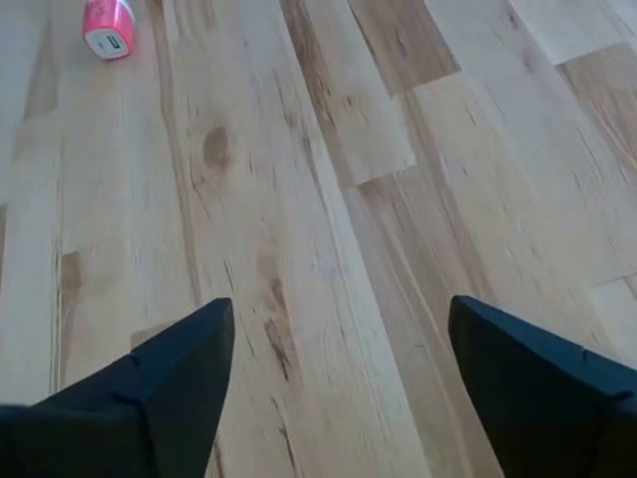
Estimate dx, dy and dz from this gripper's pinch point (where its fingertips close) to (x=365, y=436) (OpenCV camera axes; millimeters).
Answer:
(12, 68, 80)

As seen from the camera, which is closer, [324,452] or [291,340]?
[324,452]

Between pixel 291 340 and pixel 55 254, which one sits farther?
pixel 55 254

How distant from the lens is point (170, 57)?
31.2cm

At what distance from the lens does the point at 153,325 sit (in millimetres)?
232

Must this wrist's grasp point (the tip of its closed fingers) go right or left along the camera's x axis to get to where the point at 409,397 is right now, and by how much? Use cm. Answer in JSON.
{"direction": "right", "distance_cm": 3.2}

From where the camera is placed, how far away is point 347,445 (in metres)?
0.189

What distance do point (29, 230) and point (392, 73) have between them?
9.99 inches

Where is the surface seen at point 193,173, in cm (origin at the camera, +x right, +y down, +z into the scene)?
(-7.8, -4.1, 26.6)

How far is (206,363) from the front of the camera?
83 millimetres

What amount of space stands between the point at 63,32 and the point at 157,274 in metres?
0.254

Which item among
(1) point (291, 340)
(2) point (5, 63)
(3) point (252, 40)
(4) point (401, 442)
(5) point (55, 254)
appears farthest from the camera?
(2) point (5, 63)

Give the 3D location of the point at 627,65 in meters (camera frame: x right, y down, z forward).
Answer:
(0.163, -0.092, 0.228)

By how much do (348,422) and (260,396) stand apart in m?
0.044

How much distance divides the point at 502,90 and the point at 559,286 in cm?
11.3

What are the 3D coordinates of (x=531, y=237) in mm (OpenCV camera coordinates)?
(101, -1, 205)

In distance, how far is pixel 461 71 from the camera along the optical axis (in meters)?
0.250

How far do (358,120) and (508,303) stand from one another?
0.427 feet

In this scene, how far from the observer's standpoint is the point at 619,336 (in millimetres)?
181

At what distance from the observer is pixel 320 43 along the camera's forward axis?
28.4cm

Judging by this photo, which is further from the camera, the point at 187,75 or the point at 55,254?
the point at 187,75

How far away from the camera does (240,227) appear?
0.798ft

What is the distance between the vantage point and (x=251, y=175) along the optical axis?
255mm

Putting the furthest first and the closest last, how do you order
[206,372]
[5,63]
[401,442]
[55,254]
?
1. [5,63]
2. [55,254]
3. [401,442]
4. [206,372]

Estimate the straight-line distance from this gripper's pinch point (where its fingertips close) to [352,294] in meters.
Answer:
0.106

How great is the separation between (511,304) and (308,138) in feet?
0.467

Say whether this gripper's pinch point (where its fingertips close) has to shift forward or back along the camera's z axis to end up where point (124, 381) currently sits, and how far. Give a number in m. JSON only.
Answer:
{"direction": "back", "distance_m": 0.046}
